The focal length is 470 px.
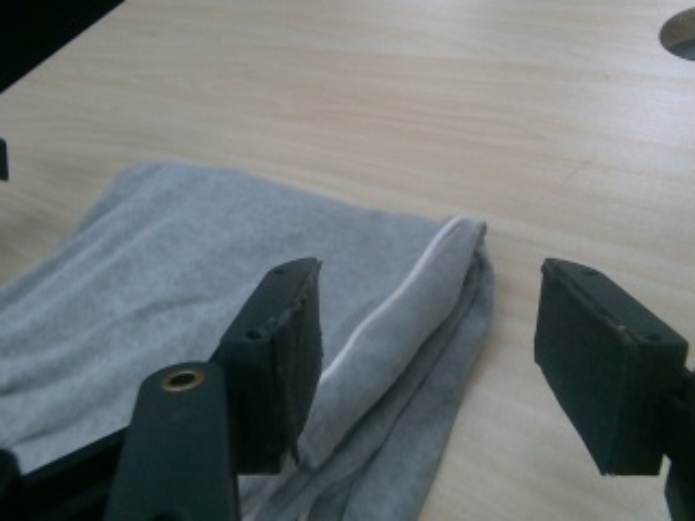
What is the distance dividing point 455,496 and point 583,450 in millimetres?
41

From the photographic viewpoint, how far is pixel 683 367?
0.211ft

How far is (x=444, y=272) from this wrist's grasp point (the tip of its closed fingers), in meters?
0.06

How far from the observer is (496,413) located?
0.15 metres

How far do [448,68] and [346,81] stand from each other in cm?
6.2

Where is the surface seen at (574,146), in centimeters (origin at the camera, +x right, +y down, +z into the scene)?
(10.1, -5.1, 20.1)

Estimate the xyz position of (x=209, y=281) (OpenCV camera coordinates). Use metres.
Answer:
(-0.063, 0.009, 0.223)

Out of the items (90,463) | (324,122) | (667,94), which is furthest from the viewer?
(324,122)

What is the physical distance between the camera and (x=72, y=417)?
0.665 feet

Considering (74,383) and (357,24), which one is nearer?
(74,383)

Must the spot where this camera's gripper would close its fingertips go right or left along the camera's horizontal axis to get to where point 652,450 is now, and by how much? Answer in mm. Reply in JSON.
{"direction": "right", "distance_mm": 29}

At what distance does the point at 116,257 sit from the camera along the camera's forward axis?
25.2 centimetres

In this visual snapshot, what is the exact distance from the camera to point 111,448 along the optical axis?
6.6 cm

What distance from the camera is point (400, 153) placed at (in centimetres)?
23.4

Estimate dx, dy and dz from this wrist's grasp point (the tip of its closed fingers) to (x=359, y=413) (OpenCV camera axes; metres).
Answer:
(-0.014, 0.044, 0.045)

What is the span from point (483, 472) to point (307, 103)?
223 mm

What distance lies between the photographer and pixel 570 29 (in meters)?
0.25

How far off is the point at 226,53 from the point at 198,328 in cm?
23.3

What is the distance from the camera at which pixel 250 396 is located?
0.07 meters

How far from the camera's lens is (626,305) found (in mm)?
75

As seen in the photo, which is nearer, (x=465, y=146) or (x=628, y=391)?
(x=628, y=391)

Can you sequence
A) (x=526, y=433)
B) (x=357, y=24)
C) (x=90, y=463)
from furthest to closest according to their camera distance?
(x=357, y=24)
(x=526, y=433)
(x=90, y=463)

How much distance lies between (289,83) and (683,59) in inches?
8.52

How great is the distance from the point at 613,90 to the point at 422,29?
0.13 m

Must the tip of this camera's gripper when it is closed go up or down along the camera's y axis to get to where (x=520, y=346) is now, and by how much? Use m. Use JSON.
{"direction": "down", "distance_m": 0.023}

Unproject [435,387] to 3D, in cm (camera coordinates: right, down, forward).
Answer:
(3.0, 4.4, 16.0)

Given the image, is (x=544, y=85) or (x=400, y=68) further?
(x=400, y=68)
